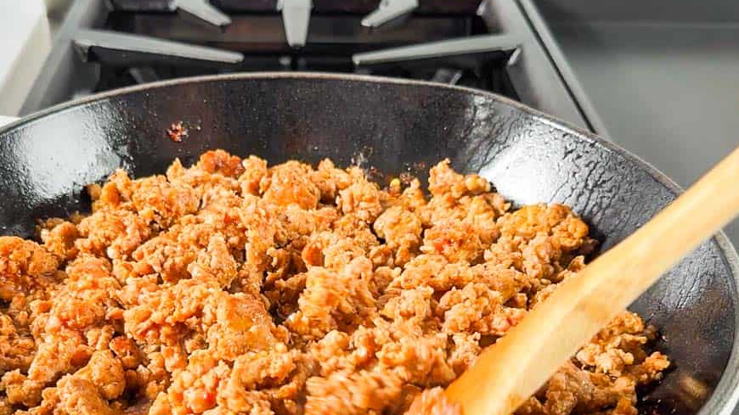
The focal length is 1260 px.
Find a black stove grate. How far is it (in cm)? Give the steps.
Position in the image: (300, 41)
Opposite edges: (59, 36), (540, 45)
Apparent span = sqrt((540 - 59)**2 + (45 - 36)**2) = 481 px
Real span ~ 21.2 cm
Depth = focal length * real span / apparent span = 1260 * 21.2 / 481 = 55.5 cm
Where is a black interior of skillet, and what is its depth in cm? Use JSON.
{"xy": [271, 131], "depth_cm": 47.5}
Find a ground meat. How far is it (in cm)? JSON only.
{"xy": [272, 353], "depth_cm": 37.6}
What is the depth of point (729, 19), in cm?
63.2
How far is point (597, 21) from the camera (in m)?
0.621
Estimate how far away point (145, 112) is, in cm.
46.5
